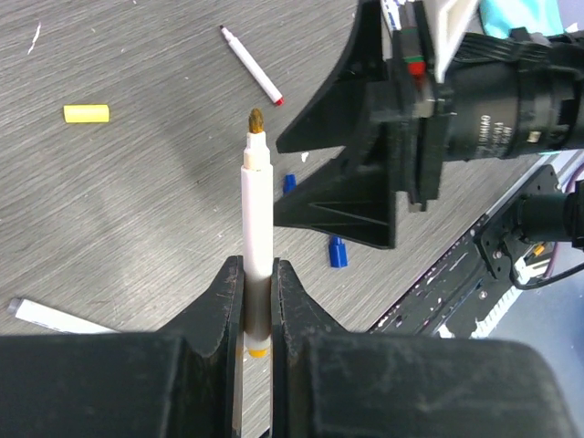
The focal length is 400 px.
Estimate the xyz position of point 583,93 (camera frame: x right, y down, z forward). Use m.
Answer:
(0.127, -0.055, 0.183)

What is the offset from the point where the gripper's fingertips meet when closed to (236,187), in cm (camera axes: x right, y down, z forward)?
(-3.5, -4.7, 19.9)

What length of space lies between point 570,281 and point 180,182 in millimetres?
609

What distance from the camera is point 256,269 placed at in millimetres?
119

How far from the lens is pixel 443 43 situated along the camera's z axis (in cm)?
16.5

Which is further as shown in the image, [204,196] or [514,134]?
[204,196]

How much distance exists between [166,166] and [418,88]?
0.702 feet

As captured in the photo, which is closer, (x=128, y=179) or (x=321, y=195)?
(x=321, y=195)

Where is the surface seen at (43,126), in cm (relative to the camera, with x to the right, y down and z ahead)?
(-18.0, -6.7, 27.0)

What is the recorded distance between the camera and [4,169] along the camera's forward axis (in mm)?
256

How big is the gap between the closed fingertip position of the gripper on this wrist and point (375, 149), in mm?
83

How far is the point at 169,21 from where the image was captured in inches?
12.64

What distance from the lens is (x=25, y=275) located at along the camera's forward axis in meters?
0.26

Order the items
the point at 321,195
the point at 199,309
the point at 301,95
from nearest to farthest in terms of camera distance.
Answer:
the point at 199,309
the point at 321,195
the point at 301,95

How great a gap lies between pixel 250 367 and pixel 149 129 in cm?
26.3

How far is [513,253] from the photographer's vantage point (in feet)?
1.79

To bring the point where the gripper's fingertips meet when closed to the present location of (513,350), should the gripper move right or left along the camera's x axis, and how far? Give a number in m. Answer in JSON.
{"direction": "right", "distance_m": 0.034}

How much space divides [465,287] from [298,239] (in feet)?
0.82

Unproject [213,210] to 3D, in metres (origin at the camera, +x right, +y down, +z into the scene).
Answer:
(-0.069, -0.007, 0.336)

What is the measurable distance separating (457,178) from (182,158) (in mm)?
345

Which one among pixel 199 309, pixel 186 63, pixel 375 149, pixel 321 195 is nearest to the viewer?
pixel 199 309

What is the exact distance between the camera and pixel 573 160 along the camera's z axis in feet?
2.12

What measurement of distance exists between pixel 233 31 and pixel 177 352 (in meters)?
0.37

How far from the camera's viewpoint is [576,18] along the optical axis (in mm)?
647

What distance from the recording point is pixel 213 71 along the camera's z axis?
0.34 m

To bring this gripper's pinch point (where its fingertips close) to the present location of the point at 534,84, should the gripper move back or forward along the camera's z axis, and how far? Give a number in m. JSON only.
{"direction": "forward", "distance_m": 0.039}

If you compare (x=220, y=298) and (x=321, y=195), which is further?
(x=321, y=195)
